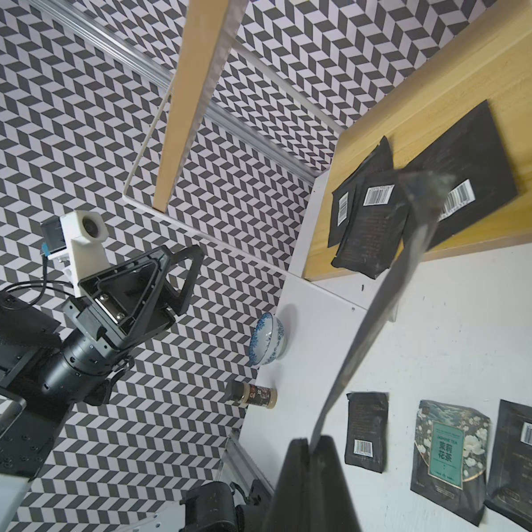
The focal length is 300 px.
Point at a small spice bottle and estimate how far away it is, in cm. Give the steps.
Location: (242, 392)
Edges: (226, 390), (276, 400)
Size in pixels = √((276 − 226)² + (400 − 390)²) = 51 px
True size ≈ 10.0 cm
Distance from the camera = focal length × true size ÷ size in pixels = 300 × 10.0 ÷ 51 = 58.8 cm
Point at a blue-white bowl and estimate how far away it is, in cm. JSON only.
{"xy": [268, 333], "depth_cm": 65.6}
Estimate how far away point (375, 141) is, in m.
0.292
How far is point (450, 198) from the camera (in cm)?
19.4
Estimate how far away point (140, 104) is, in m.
0.702
